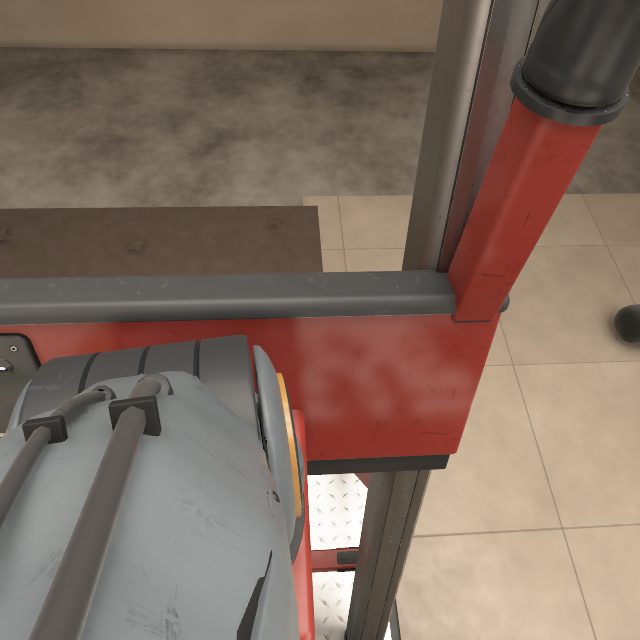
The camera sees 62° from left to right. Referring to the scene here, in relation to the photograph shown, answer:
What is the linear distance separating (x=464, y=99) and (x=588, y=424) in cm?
136.8

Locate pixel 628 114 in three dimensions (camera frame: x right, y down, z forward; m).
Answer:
(1.305, -0.869, 2.256)

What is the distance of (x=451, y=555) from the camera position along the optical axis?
1236 mm

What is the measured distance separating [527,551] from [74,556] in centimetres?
137.0

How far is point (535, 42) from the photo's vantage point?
0.736ft

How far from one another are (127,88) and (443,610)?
2.171 meters

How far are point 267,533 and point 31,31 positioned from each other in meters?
2.776

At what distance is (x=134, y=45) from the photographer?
2.352 m

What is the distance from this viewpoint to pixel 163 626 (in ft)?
0.319

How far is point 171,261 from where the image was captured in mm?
1683

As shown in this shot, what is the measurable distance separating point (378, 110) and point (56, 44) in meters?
1.438

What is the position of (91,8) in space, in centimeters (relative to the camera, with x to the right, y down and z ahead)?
(-94.9, -129.4, 221.5)

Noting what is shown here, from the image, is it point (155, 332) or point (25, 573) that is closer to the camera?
point (25, 573)

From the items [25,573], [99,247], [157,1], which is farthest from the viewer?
[157,1]

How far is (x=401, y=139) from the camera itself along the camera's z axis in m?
2.091

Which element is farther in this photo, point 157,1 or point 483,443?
point 157,1

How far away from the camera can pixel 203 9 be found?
7.366 feet

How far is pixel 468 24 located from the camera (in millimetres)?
281

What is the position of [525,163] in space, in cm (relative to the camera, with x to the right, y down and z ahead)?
(9.8, -7.5, 25.5)

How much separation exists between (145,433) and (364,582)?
66.3cm

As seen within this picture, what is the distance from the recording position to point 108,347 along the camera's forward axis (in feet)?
1.179

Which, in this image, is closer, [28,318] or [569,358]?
[28,318]

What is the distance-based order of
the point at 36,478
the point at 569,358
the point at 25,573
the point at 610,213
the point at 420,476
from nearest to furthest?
the point at 25,573
the point at 36,478
the point at 420,476
the point at 569,358
the point at 610,213
